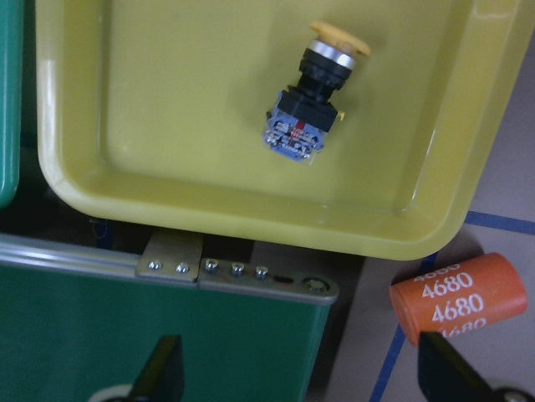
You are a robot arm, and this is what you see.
Q1. What's the end-to-end length of the orange cylinder at (474, 293)? (in cm)
A1. around 8.6 centimeters

Q2. Find the depth of the orange cylinder at (474, 293). (in cm)
A2. around 26.9 centimeters

